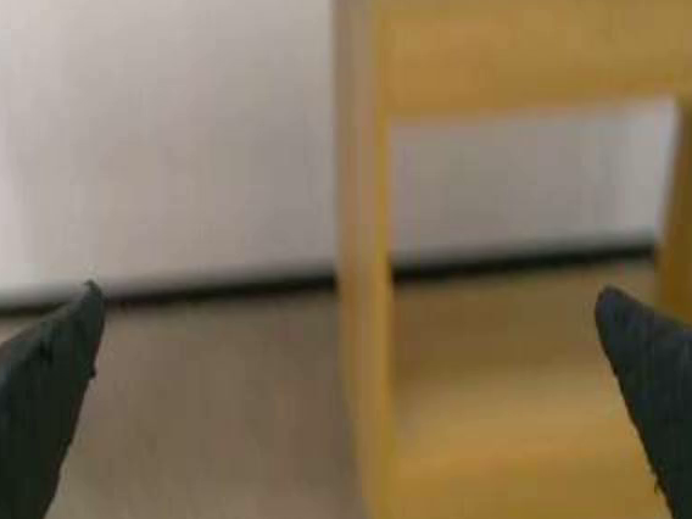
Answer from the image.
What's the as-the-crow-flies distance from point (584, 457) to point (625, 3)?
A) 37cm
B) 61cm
A
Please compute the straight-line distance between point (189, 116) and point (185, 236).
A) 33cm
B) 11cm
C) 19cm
C
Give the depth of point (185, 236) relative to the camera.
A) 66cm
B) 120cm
B
